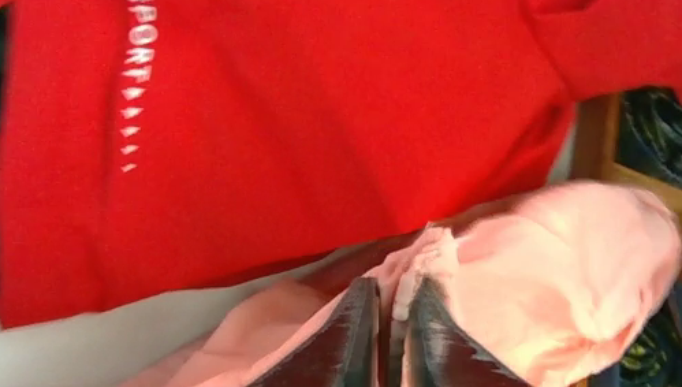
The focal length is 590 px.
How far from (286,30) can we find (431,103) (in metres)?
0.072

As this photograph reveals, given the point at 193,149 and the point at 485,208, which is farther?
the point at 485,208

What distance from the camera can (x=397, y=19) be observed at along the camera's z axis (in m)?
0.266

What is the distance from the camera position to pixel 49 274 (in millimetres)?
283

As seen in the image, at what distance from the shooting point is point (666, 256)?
1.081 feet

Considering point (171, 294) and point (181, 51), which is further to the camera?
point (171, 294)

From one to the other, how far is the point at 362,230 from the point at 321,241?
0.020 meters

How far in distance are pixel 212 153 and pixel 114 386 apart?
0.148 m

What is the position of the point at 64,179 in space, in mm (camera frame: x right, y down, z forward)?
(-123, -6, 278)

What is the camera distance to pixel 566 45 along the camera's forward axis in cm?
27.5

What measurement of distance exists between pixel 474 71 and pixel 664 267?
0.564ft

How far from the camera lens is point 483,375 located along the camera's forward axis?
0.082 meters

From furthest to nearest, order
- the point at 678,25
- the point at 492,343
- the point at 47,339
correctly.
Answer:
the point at 47,339, the point at 678,25, the point at 492,343

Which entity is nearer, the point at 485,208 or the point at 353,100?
the point at 353,100

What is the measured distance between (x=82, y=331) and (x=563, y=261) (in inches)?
10.18

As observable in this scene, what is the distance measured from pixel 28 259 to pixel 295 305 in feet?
0.402

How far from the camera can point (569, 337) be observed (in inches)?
11.13

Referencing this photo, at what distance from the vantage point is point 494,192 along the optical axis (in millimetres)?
319

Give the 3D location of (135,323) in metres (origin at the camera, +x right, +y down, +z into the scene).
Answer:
(-0.114, 0.074, 0.343)

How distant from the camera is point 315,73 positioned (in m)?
0.267

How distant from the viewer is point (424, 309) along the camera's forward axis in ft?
0.377

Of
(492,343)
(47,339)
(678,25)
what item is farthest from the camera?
(47,339)

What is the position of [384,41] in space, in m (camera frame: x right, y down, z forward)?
(0.020, -0.068, 0.267)
